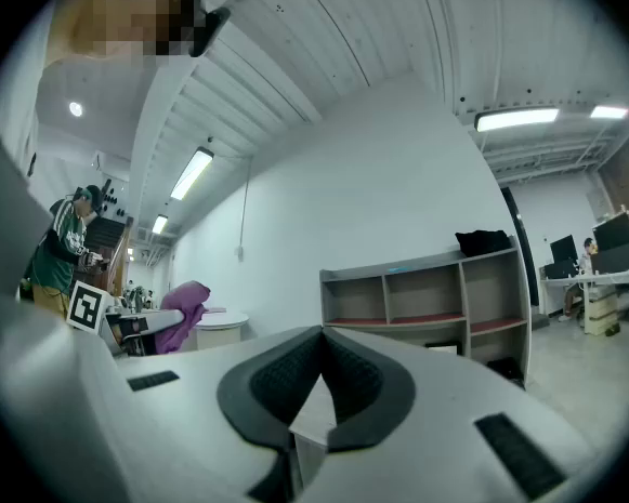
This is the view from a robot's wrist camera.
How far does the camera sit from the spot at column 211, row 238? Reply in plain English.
The range from the camera to the spot at column 211, row 238 is 201.1 cm.
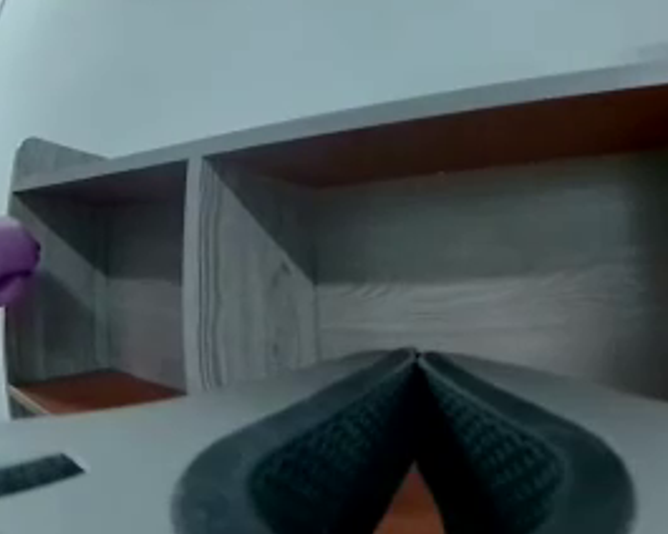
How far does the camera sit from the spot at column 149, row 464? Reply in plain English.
The range from the camera to the spot at column 149, row 464 is 6.4 cm.
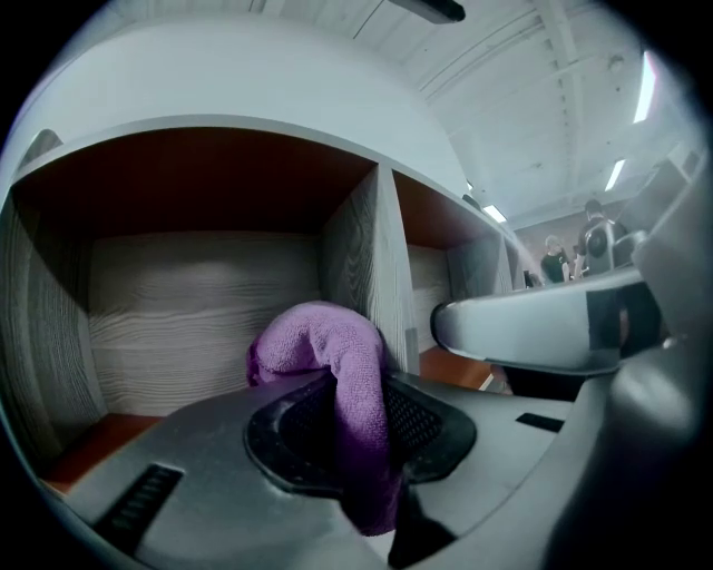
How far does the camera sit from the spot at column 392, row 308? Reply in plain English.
The range from the camera to the spot at column 392, row 308 is 9.9 cm.
